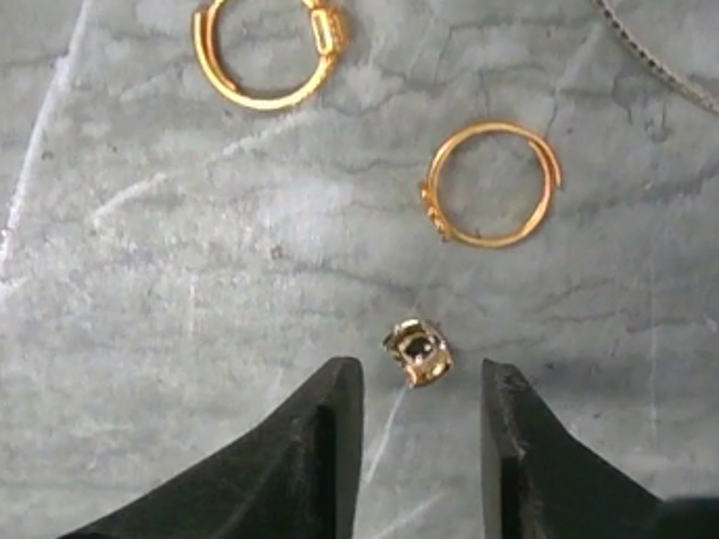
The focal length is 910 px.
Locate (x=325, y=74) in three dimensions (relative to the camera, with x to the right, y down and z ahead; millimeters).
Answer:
(-5, -31, 145)

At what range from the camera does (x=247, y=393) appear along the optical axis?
17.3cm

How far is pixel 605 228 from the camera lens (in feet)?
0.51

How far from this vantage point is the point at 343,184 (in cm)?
15.6

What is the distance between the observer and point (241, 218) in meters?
0.16

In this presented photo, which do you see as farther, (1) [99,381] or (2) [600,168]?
(1) [99,381]

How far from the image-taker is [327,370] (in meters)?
0.14

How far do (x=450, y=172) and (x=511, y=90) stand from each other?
0.056 feet

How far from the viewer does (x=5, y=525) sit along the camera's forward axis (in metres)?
0.19

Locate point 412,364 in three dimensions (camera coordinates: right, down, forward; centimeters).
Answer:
(1.0, 1.7, 16.6)

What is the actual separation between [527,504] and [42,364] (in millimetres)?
117

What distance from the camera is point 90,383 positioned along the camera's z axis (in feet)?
0.58

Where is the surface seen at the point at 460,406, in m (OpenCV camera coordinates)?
(0.019, 0.026, 0.170)

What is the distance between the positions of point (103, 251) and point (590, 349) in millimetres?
89

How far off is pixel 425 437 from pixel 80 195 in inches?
3.00

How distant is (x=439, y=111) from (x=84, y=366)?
3.21 inches

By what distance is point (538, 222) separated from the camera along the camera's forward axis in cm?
15.3

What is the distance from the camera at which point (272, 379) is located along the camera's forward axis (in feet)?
0.56

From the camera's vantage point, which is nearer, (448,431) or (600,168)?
(600,168)

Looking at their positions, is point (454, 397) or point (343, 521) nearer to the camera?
point (343, 521)
